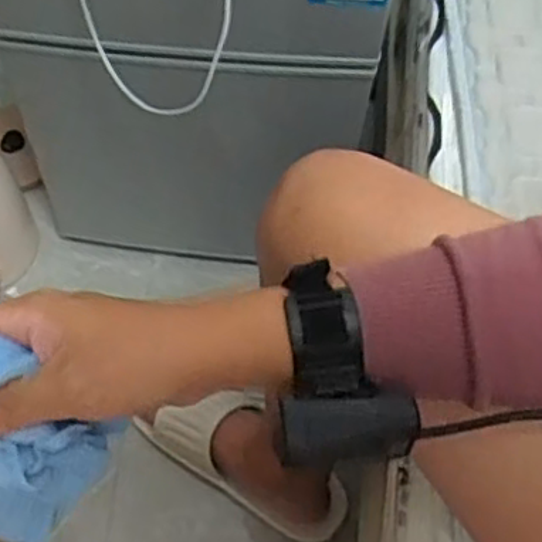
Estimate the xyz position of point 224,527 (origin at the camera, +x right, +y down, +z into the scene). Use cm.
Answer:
(-5.8, 29.7, 99.2)

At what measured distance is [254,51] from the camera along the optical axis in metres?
0.748

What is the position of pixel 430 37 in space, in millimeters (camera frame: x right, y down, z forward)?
(141, -208, 718)

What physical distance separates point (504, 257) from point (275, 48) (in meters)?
0.389

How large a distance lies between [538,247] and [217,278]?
753 mm

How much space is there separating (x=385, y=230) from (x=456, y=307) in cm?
9.7

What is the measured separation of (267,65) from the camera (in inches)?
30.03

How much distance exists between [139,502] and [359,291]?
0.651 m

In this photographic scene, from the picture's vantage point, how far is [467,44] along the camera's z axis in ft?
2.335

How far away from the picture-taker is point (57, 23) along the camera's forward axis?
0.731m

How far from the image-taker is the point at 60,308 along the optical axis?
16.14 inches

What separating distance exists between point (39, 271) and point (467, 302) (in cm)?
83.6

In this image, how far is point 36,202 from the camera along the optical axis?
113.6cm

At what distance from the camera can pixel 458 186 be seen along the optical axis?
651 millimetres

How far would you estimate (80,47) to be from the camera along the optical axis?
753 mm

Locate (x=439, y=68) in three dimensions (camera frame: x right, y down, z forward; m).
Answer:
(0.145, -0.176, 0.705)

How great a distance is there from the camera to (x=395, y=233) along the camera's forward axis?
0.504 meters

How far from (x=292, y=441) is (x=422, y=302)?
94 mm
